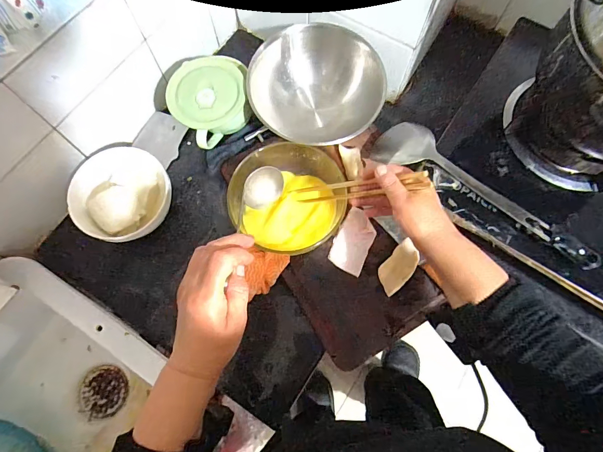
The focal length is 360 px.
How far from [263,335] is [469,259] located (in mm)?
344

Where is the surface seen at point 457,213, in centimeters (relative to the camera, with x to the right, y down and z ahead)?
(23.1, -1.8, 52.8)

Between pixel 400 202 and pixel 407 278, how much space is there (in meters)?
0.190

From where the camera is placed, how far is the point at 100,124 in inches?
23.46

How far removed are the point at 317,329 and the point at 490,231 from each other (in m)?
0.298

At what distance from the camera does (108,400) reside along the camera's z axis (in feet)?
2.159

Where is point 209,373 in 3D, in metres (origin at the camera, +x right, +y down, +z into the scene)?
(-0.085, 0.136, 0.330)

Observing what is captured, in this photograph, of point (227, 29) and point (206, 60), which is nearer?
point (206, 60)

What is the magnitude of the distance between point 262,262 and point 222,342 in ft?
0.786

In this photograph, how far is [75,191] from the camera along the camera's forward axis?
1.881 ft

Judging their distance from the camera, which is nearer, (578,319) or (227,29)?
(578,319)

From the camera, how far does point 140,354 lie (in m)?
0.529

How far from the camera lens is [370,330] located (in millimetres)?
555

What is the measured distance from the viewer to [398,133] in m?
0.630

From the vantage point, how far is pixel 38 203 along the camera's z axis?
0.572 m

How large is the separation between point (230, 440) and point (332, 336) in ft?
2.068

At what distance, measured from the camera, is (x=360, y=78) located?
1.902 ft

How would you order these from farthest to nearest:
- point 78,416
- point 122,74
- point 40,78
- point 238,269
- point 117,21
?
point 78,416, point 122,74, point 117,21, point 40,78, point 238,269

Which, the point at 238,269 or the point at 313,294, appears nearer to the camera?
the point at 238,269

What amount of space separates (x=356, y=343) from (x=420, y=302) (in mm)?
118

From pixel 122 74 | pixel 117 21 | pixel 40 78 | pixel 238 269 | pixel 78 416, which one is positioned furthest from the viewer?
pixel 78 416

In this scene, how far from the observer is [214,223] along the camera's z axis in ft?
2.072

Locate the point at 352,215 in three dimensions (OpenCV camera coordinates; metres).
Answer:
(0.084, -0.018, 0.588)
